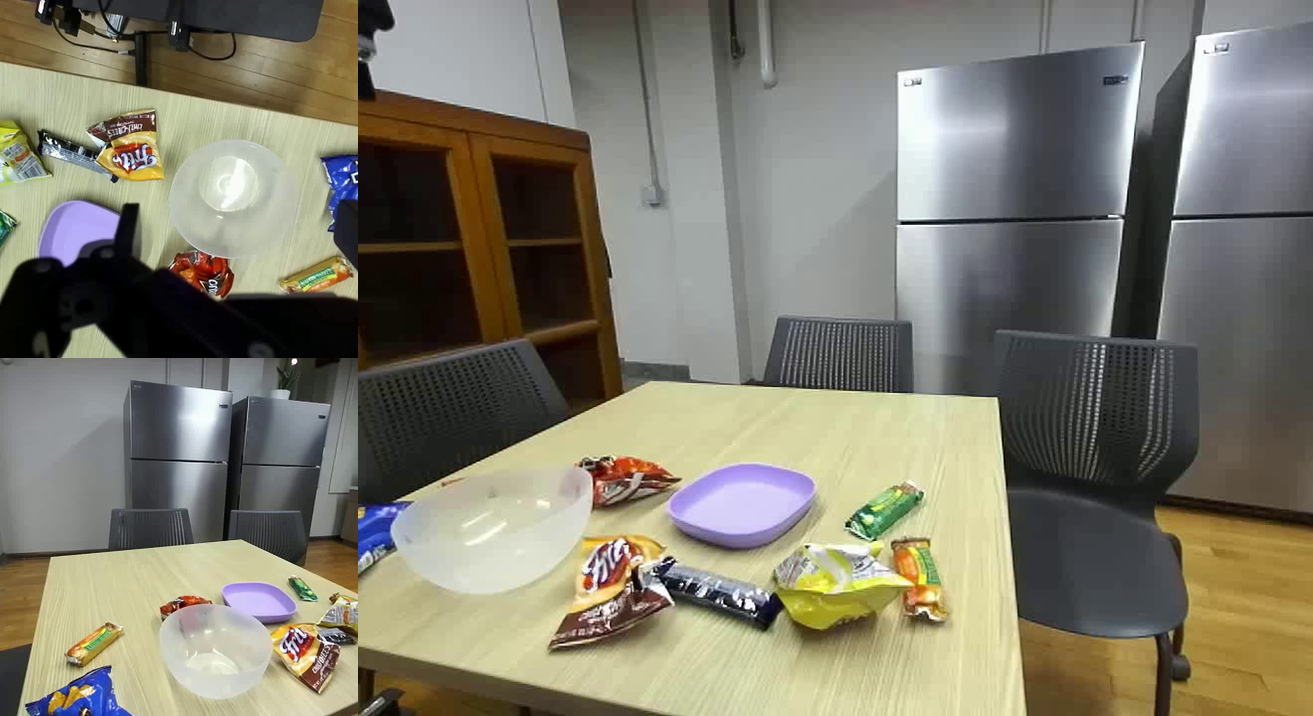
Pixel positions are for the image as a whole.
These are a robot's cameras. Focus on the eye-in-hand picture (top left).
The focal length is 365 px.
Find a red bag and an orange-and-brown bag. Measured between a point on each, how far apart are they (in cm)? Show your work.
Red bag: at (207, 273), depth ≈ 66.8 cm
Orange-and-brown bag: at (132, 149), depth ≈ 62.0 cm
Offset across the image ≈ 26.0 cm
Depth offset = 66.8 − 62.0 = 4.8 cm
Distance = √(offset across the image² + depth offset²) = √(26.0² + 4.8²) = 26.4 cm
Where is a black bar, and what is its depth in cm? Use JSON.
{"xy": [69, 152], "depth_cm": 64.2}
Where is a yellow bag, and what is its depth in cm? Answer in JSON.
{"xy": [3, 151], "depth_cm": 62.4}
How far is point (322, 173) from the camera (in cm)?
63.5
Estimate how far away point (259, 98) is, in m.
1.375
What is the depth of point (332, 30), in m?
1.284
